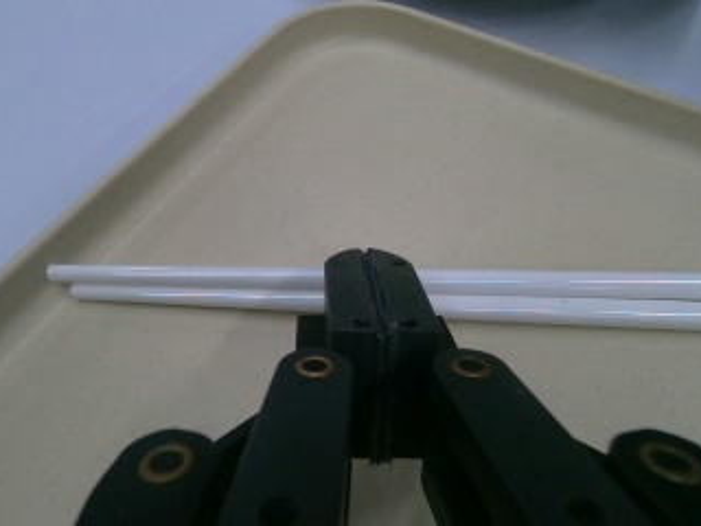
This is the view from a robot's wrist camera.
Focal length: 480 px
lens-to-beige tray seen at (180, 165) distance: 0.131m.
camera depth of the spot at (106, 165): 0.136m.
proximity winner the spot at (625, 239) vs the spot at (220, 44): The spot at (625, 239).
